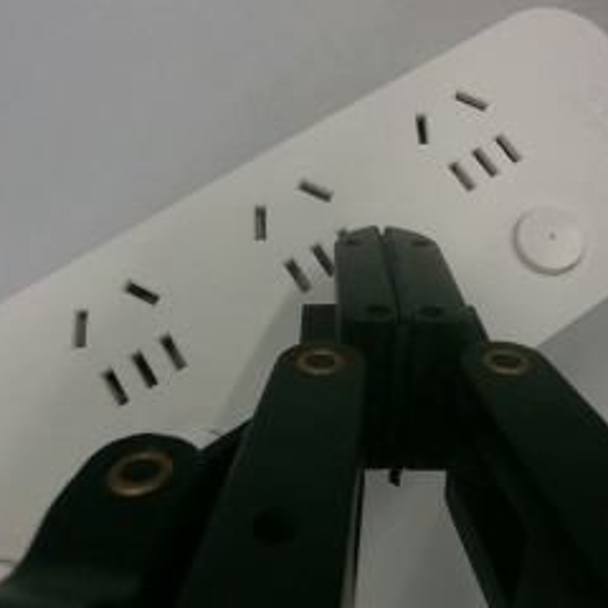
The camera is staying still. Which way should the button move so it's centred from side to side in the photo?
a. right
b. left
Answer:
b
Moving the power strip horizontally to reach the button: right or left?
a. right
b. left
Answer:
a
